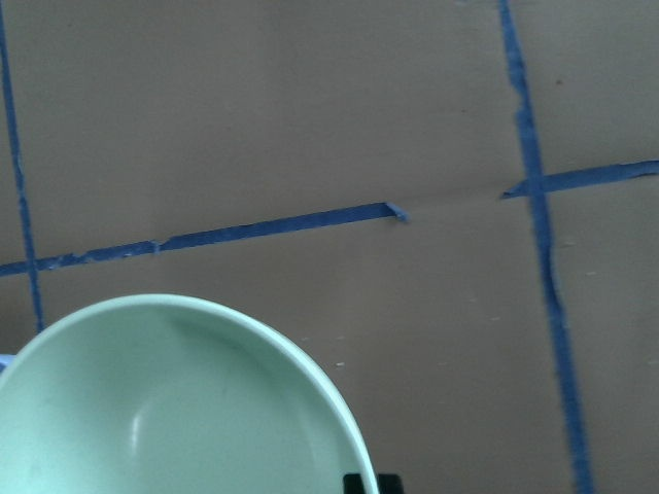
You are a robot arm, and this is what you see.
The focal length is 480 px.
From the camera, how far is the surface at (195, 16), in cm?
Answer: The camera is 34.6 centimetres from the surface at (195, 16).
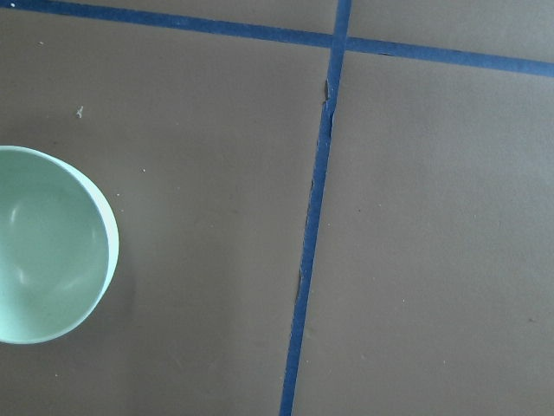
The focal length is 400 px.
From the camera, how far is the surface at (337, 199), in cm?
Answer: The camera is 31.1 centimetres from the surface at (337, 199).
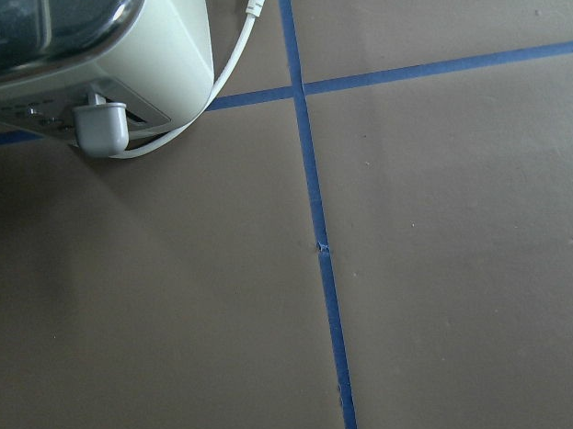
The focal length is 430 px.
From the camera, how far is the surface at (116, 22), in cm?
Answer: The camera is 18.3 centimetres from the surface at (116, 22).
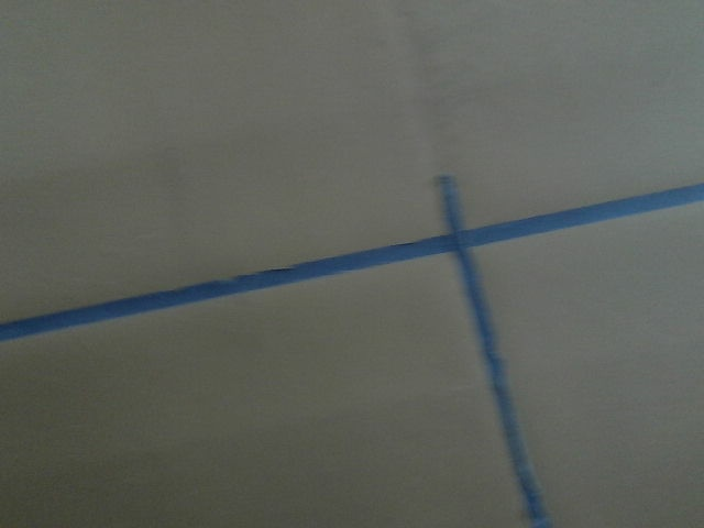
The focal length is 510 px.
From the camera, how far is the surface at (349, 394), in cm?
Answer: The camera is 29.2 centimetres from the surface at (349, 394).
